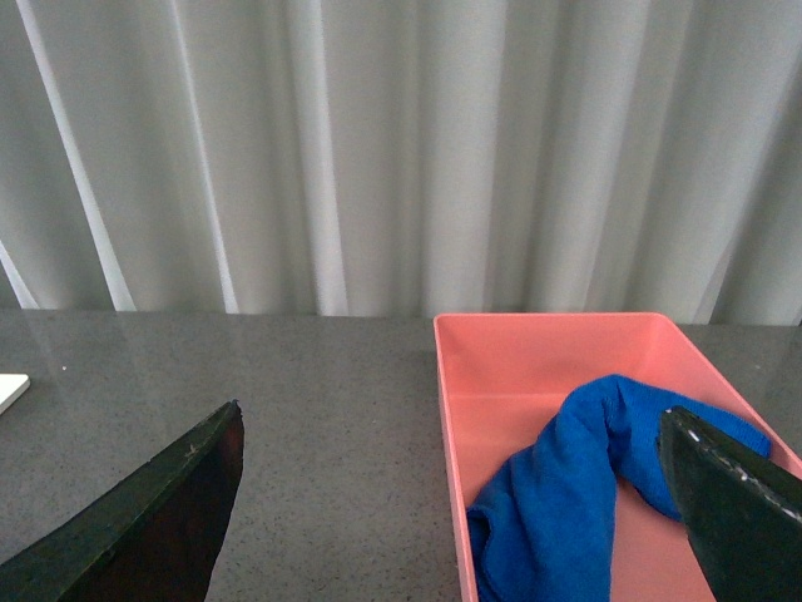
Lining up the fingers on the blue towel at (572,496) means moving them 113 mm to the right and 223 mm down.
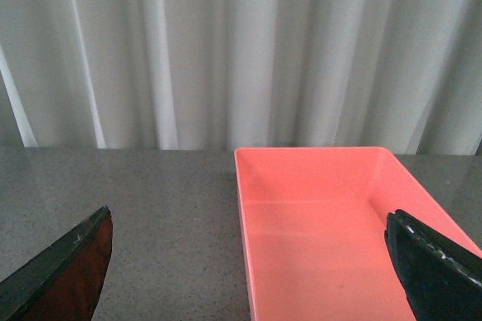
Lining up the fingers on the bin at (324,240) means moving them 147 mm to the right and 291 mm down.
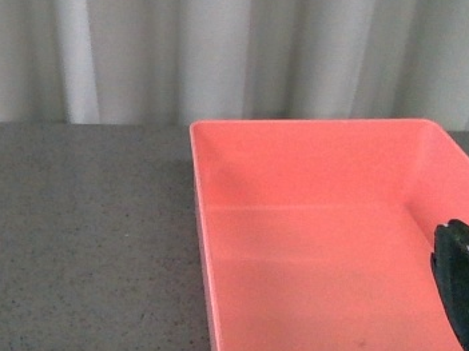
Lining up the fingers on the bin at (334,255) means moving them 153 mm to the right and 291 mm down.
